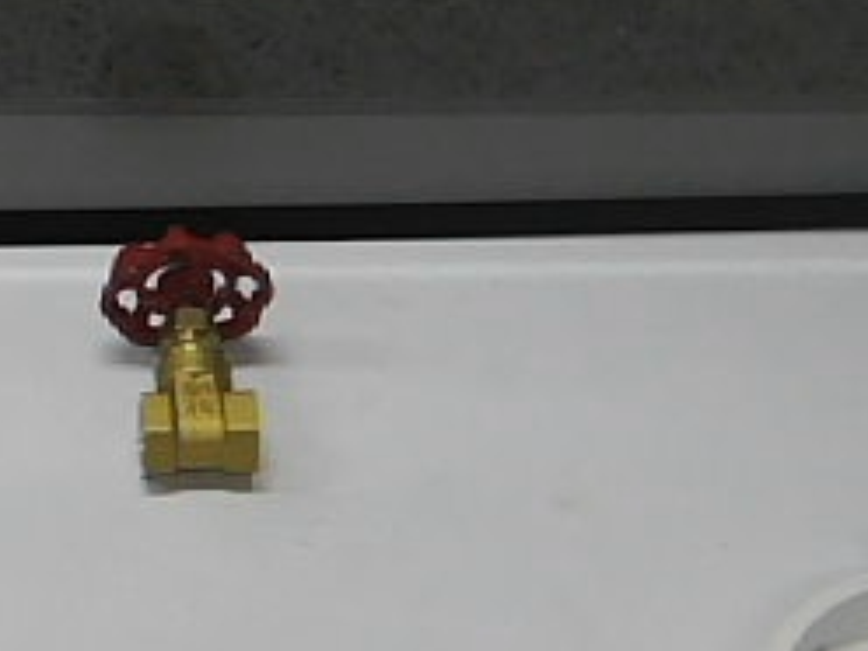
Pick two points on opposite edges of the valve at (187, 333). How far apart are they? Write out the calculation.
Real size ≈ 7.3 cm
Opposite edges: (187, 229), (187, 470)
Size in pixels = 470 − 229 = 241 px
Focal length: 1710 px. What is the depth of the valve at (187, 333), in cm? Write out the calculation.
Depth = focal length × real size ÷ size in pixels = 1710 × 7.3 ÷ 241 = 51.8 cm
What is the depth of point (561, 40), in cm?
53.1
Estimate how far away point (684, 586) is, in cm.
47.4
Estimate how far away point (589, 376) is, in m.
0.537
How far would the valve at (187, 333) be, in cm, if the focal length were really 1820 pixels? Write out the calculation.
Depth = focal length × real size ÷ size in pixels = 1820 × 7.3 ÷ 241 = 55.1 cm
